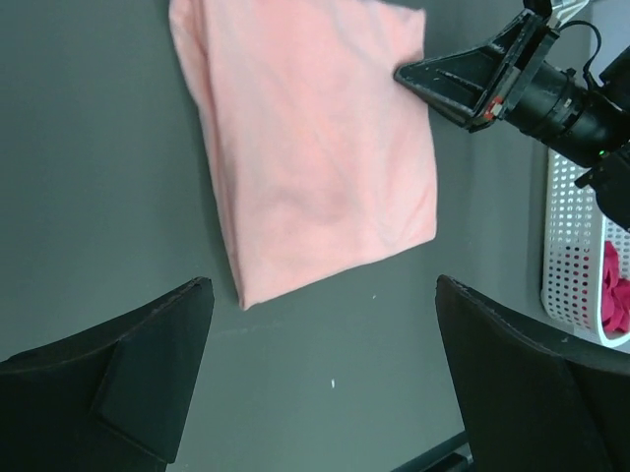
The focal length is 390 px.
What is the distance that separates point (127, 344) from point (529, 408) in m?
0.088

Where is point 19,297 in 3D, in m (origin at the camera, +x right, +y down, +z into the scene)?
(-0.170, 0.034, 0.214)

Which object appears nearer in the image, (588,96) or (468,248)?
(588,96)

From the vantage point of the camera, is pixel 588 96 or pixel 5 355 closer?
pixel 5 355

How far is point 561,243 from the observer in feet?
1.828

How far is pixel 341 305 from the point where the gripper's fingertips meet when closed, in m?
0.212

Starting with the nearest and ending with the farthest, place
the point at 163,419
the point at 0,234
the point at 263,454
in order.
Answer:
the point at 163,419
the point at 0,234
the point at 263,454

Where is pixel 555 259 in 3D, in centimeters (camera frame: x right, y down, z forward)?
(35.0, 3.3, 56.6)

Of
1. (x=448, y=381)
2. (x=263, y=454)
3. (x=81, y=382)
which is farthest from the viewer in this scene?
(x=448, y=381)

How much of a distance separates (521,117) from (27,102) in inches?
14.61

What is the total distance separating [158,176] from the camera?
0.835 feet

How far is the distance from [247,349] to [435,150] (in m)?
0.289

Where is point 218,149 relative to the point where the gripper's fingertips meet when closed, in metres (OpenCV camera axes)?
(-0.069, -0.077, 0.108)

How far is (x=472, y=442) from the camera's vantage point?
113 millimetres

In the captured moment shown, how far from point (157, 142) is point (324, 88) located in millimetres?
131

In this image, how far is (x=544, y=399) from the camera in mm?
75

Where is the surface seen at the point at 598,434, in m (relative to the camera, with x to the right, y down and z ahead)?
(0.045, 0.032, 0.061)

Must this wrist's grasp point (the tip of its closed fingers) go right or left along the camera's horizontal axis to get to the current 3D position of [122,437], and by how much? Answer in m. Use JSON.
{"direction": "left", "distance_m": 0.045}

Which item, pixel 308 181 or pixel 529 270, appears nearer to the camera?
pixel 308 181

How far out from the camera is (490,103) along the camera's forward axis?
329mm

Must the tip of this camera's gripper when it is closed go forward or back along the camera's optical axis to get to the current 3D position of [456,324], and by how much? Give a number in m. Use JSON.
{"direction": "back", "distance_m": 0.024}

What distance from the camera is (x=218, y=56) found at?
24.5 cm

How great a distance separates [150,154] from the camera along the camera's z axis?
0.823ft

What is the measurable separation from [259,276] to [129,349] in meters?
0.191

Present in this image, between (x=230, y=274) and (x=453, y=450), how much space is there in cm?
38.5

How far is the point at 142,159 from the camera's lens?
24.8 cm

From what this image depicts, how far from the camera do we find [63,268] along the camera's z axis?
0.226 m
